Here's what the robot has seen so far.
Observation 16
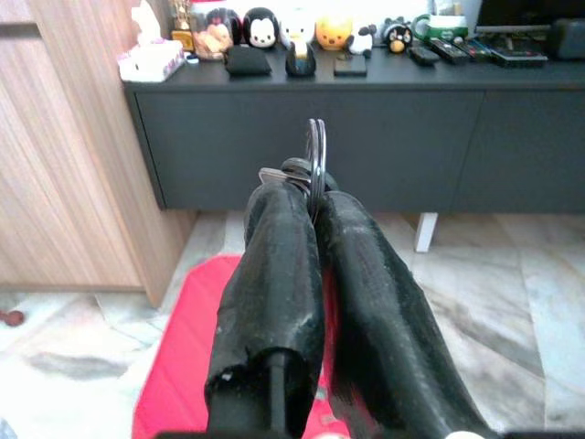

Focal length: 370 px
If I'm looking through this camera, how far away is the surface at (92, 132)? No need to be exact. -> 0.74 m
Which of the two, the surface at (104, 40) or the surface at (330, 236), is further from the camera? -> The surface at (104, 40)
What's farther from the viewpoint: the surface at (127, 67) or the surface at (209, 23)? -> The surface at (209, 23)
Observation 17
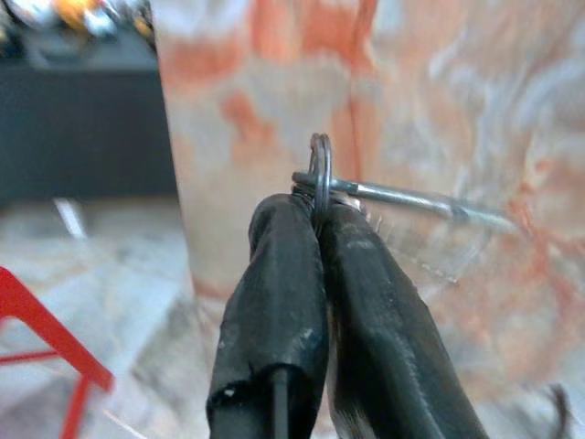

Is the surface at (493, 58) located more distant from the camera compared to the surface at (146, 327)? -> Nope
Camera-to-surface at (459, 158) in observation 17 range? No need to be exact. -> 0.28 m
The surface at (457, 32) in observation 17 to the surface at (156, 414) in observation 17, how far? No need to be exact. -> 0.89 m
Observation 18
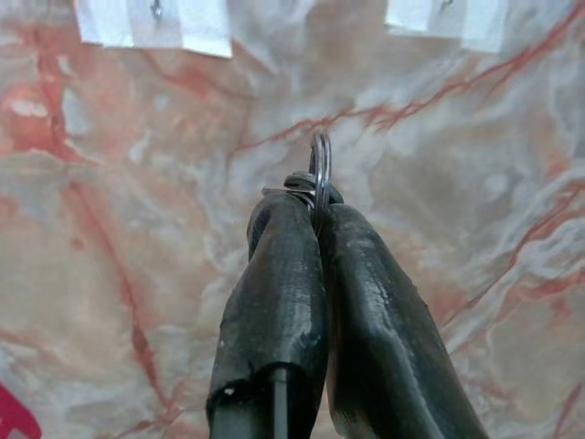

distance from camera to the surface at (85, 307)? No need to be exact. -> 0.37 m
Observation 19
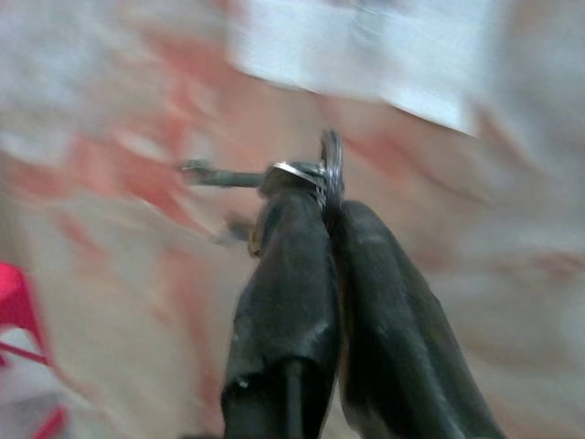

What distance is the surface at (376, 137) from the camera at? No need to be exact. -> 0.17 m
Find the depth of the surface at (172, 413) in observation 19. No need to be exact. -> 0.30 m
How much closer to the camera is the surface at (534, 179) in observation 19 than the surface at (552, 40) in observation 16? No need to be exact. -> 0.75 m
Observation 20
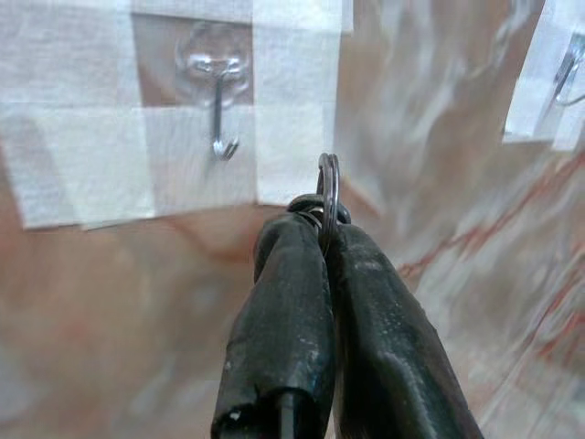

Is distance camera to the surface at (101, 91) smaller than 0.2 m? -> Yep
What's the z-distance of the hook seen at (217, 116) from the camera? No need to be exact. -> 0.12 m
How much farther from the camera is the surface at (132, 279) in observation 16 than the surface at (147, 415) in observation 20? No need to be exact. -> 0.81 m
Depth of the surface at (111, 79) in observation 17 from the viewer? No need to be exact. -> 0.82 m
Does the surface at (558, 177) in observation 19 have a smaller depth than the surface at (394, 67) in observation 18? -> Yep
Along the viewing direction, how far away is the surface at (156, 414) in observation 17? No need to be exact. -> 0.80 m
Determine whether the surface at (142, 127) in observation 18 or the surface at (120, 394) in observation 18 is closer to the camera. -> The surface at (142, 127) in observation 18
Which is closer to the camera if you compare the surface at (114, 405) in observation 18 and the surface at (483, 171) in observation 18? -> The surface at (483, 171) in observation 18
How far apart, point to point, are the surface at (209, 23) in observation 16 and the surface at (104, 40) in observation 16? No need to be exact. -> 0.31 m
